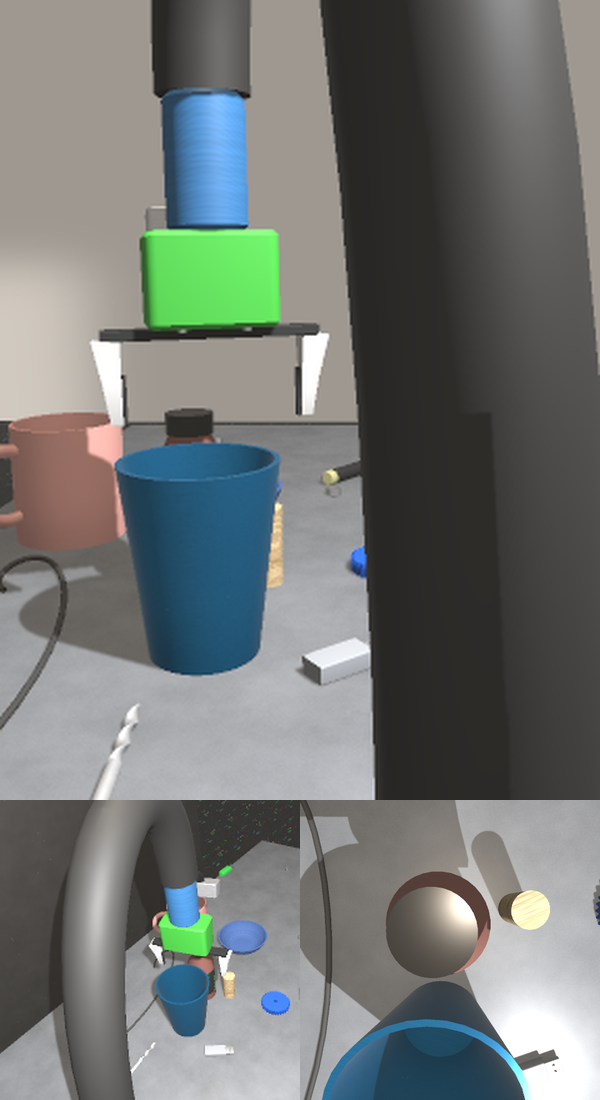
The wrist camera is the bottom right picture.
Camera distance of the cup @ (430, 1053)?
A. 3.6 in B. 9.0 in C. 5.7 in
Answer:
B
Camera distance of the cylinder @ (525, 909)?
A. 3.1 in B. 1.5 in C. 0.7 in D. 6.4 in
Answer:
D
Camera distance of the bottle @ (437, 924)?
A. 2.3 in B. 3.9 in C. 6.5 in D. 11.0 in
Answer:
B
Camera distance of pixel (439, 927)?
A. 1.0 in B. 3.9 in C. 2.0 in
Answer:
B
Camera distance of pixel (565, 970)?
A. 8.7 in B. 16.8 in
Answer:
A
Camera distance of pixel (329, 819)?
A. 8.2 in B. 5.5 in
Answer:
A
